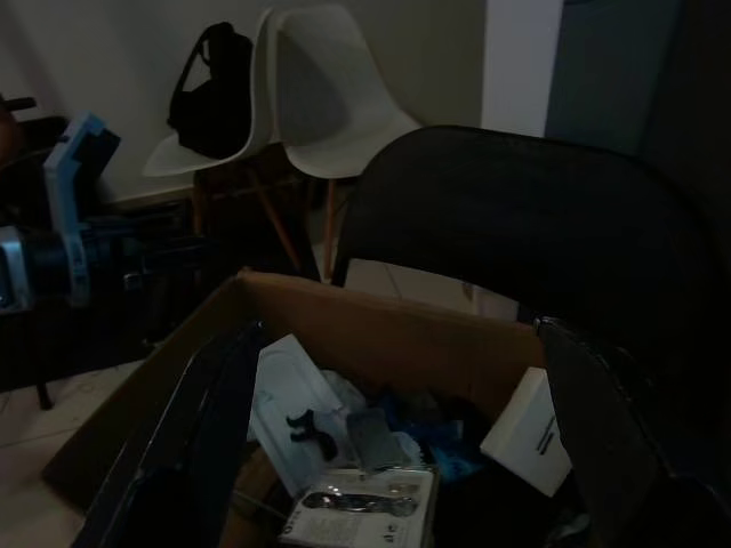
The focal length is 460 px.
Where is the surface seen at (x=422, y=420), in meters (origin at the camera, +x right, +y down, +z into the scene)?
(0.059, 0.164, 0.495)

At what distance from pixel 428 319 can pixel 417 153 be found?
0.20 meters

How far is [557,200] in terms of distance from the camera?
0.47 metres

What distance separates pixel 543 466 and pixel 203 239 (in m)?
0.35

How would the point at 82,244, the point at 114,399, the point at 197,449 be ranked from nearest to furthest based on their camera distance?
the point at 197,449
the point at 82,244
the point at 114,399

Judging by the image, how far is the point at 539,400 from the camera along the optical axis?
42.2 cm

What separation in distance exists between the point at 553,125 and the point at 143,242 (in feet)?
1.45

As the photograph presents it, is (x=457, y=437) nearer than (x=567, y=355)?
No

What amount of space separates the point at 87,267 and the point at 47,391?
1099 millimetres

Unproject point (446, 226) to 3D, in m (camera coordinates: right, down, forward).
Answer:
(0.092, -0.047, 0.536)

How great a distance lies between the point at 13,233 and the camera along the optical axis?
289 mm

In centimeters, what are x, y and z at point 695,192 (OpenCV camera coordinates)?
(32.1, -7.3, 45.0)

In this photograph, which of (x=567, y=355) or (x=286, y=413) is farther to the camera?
(x=286, y=413)

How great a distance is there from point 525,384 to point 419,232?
210 mm

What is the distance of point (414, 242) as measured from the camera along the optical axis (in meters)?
0.56

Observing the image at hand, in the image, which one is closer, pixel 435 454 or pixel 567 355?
pixel 567 355

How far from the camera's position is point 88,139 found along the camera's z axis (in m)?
0.30

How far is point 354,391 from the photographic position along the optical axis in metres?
0.54

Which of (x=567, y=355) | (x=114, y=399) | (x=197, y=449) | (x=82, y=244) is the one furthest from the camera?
(x=114, y=399)

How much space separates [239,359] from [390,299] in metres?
0.43

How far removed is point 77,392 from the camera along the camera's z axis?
1150 millimetres

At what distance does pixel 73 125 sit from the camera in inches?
11.98

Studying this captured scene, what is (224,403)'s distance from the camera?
79mm
